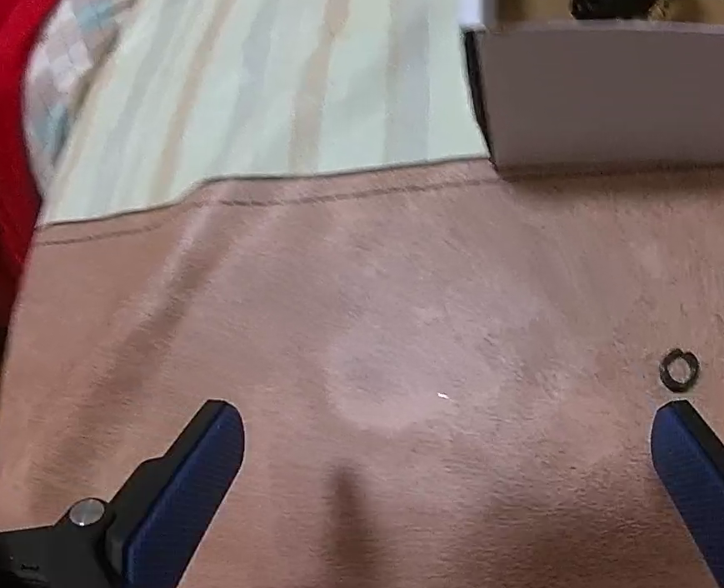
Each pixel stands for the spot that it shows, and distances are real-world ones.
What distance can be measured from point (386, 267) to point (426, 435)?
0.198ft

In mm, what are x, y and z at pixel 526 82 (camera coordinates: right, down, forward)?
(46, -61, 133)

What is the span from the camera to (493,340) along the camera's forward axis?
0.161 meters

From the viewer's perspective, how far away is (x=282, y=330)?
186mm

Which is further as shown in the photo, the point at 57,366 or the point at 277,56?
the point at 277,56

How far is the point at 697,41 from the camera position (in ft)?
0.332

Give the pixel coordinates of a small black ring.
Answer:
[680, 368]

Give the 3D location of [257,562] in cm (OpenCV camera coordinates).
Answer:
(-4.0, 9.4, 16.0)

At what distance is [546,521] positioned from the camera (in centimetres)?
13.7

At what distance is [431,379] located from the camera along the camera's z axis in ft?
0.536

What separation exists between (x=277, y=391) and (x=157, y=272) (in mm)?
81

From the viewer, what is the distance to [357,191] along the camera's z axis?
19.5 centimetres

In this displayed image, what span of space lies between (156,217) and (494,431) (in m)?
0.174

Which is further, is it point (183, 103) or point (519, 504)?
point (183, 103)

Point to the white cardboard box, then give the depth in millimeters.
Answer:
(691, 92), 120 millimeters

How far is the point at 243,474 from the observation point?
17.2 centimetres

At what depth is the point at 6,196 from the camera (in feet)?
1.011

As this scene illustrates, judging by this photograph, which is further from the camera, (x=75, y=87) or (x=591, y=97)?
(x=75, y=87)

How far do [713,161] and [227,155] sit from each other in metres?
0.204
